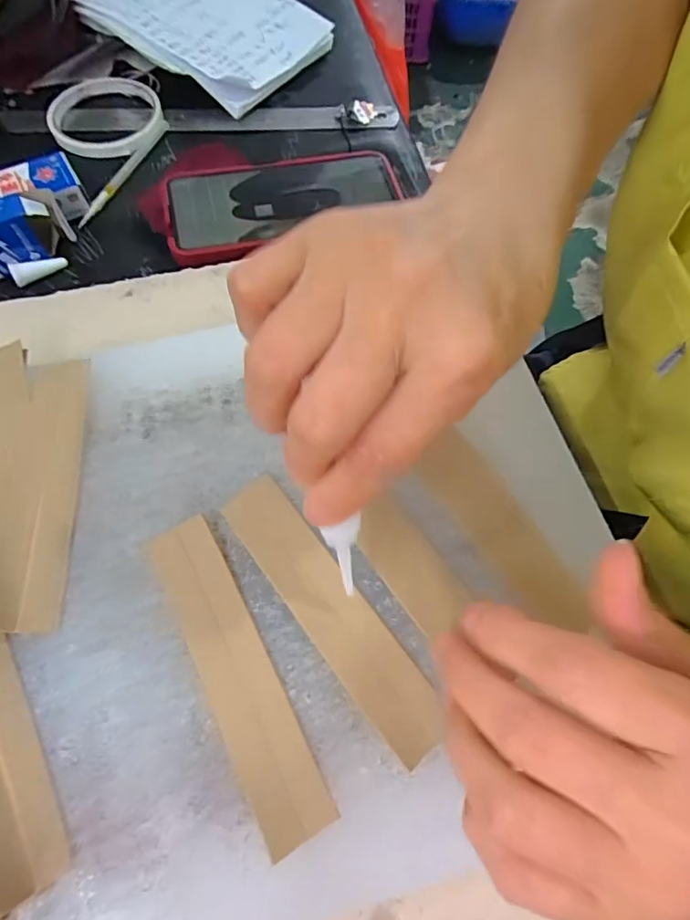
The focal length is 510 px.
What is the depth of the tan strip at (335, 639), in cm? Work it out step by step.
Opposite edges: (241, 490), (434, 749)
True span across the view ~ 13.5 cm
Span in the image = sqrt((434 - 241)**2 + (749 - 490)**2) = 323 px
Depth = focal length * true span / span in the image = 510 * 13.5 / 323 = 21.3 cm
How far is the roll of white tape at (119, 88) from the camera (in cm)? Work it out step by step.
Opposite edges: (46, 122), (166, 122)
True span across the view ~ 9.5 cm
Span in the image = 166 - 46 = 120 px
Depth = focal length * true span / span in the image = 510 * 9.5 / 120 = 40.4 cm
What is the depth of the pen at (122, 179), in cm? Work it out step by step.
Opposite edges: (166, 121), (78, 228)
True span across the view ~ 10.4 cm
Span in the image = sqrt((166 - 78)**2 + (228 - 121)**2) = 139 px
Depth = focal length * true span / span in the image = 510 * 10.4 / 139 = 38.2 cm
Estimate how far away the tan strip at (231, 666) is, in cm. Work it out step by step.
Opposite edges: (171, 530), (308, 841)
True span across the view ~ 13.4 cm
Span in the image = sqrt((308 - 171)**2 + (841 - 530)**2) = 340 px
Depth = focal length * true span / span in the image = 510 * 13.4 / 340 = 20.1 cm
